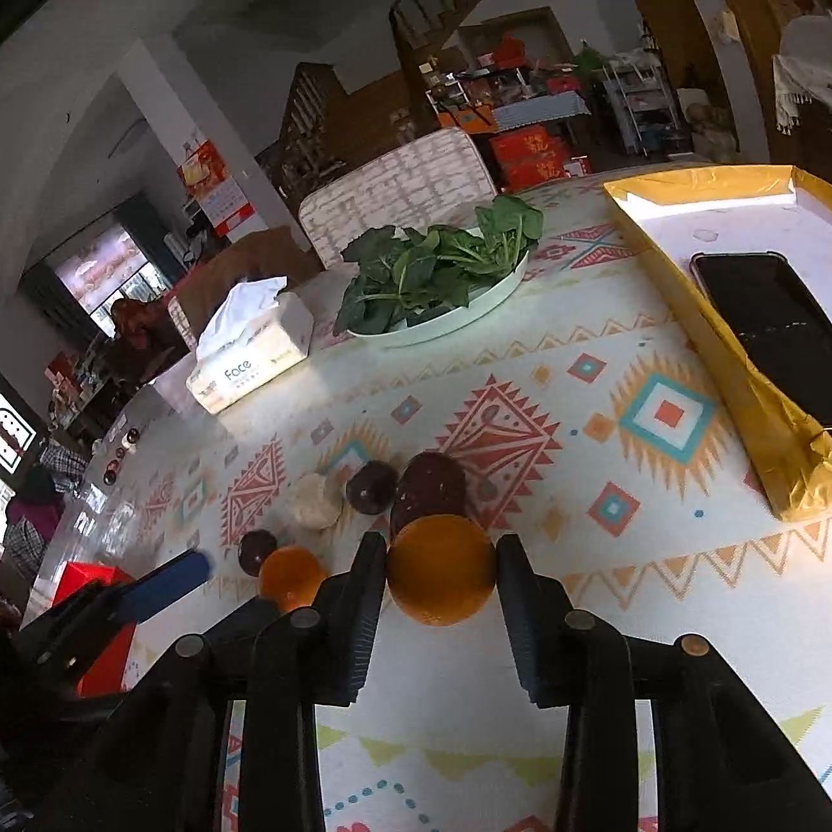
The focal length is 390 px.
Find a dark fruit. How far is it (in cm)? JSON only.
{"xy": [370, 489], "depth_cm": 19.1}
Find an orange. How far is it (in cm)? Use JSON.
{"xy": [441, 564], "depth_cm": 11.2}
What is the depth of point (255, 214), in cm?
206.3
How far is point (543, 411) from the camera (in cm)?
20.0
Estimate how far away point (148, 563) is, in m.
0.28
